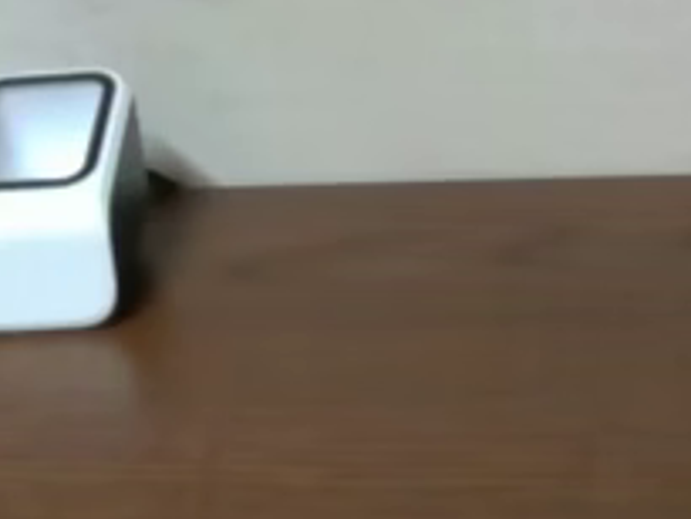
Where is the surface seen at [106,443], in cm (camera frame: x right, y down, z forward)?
(-9.2, 7.1, 41.6)

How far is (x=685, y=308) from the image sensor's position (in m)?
0.467

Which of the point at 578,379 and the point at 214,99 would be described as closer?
the point at 578,379

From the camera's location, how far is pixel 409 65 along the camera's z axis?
58.8cm

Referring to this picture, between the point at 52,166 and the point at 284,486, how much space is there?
205 millimetres

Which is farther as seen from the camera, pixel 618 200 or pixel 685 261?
pixel 618 200

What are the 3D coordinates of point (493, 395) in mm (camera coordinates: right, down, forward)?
(57, 53, 422)

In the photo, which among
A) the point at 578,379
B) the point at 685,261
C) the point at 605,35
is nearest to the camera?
the point at 578,379

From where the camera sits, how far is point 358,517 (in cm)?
36.5

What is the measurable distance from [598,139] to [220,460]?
0.977 ft

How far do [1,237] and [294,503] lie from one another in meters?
0.189

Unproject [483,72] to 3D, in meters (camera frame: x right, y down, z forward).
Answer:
(0.072, -0.097, 0.584)

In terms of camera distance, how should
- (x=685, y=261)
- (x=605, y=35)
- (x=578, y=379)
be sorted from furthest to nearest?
(x=605, y=35) → (x=685, y=261) → (x=578, y=379)

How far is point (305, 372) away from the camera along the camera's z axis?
17.66 inches

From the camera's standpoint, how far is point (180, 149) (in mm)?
626

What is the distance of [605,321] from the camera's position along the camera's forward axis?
465mm

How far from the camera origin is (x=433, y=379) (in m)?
0.436

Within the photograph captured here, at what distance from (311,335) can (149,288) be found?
0.320 feet

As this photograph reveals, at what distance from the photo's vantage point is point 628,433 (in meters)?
0.395

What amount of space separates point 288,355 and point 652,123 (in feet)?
0.819

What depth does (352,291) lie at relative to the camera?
508mm

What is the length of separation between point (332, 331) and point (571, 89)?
0.668ft
